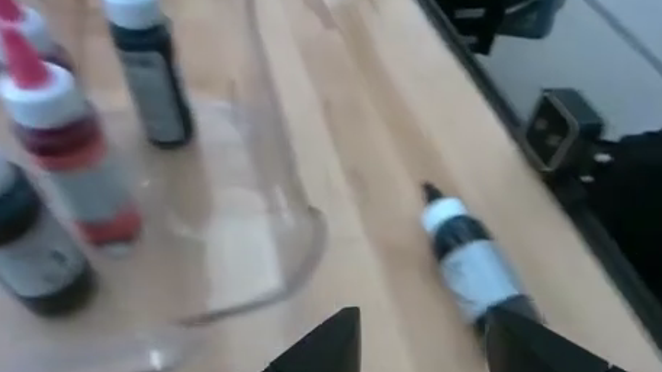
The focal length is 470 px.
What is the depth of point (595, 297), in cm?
28.8
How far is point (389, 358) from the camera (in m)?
0.249
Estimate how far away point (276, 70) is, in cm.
39.0
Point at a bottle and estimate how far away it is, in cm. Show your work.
Position in the image: (140, 31)
Edges: (123, 67), (174, 54)
Size in pixels = √((174 − 123)² + (67 − 54)²) = 53 px
True size ≈ 2.9 cm
Distance from the camera = focal length × true size ÷ size in pixels = 470 × 2.9 ÷ 53 = 25.7 cm
